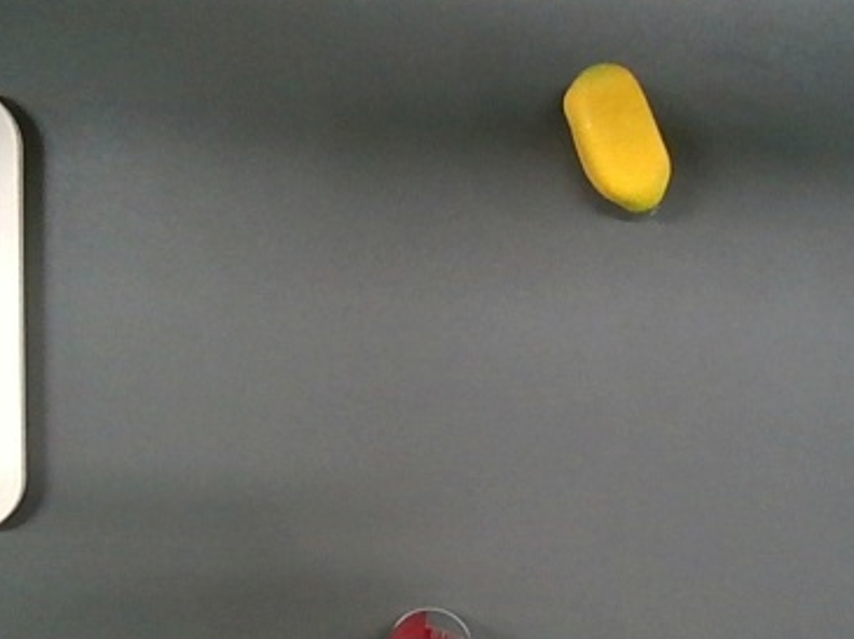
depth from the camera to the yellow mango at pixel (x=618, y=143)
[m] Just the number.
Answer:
0.499
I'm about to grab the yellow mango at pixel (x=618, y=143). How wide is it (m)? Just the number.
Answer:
0.046
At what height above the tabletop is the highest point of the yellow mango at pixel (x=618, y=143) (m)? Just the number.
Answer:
0.048
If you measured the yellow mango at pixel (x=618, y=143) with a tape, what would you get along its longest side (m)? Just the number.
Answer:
0.085
